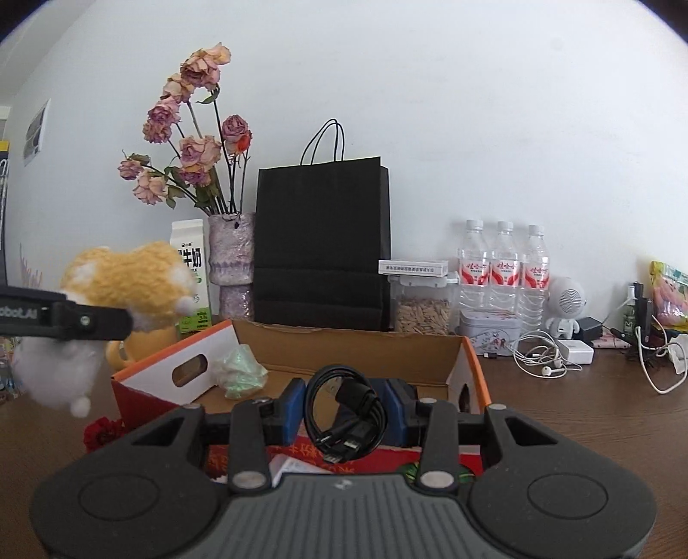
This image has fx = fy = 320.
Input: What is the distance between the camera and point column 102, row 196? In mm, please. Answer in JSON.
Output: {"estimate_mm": 847}
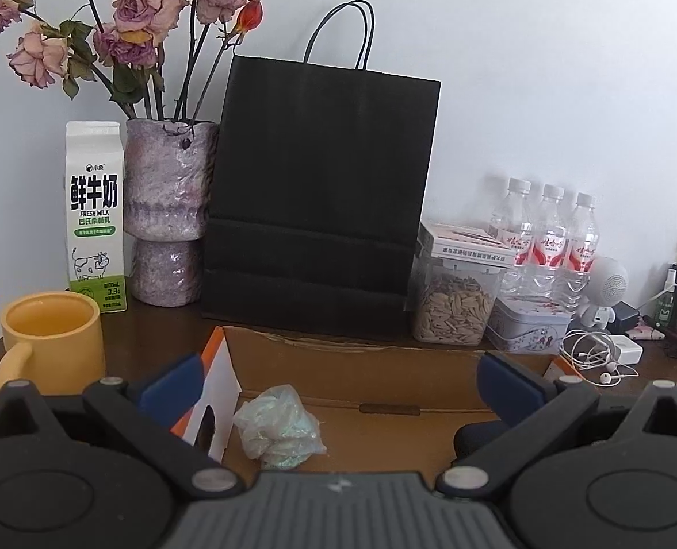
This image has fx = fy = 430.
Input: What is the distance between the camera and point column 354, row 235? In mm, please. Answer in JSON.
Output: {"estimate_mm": 504}
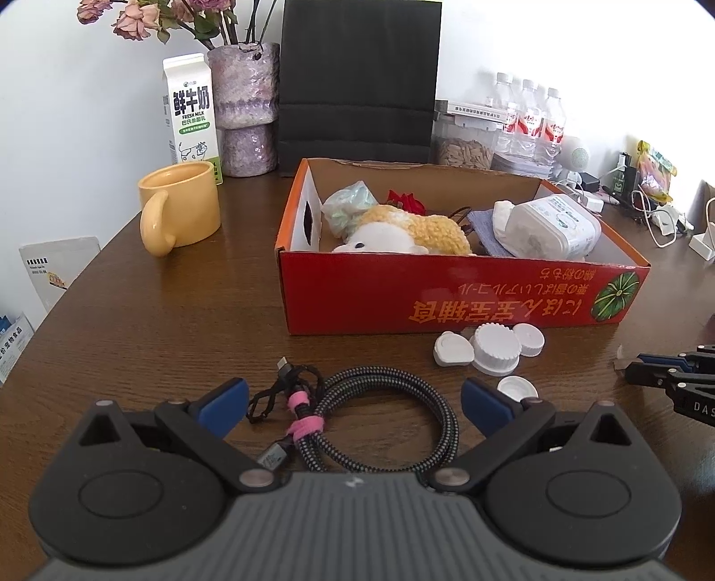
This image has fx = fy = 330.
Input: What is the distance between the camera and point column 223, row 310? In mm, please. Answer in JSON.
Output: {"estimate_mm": 259}
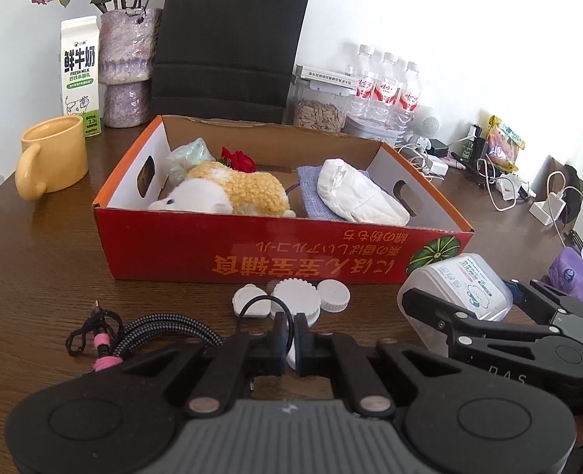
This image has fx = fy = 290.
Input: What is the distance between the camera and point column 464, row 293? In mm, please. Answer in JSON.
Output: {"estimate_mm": 164}
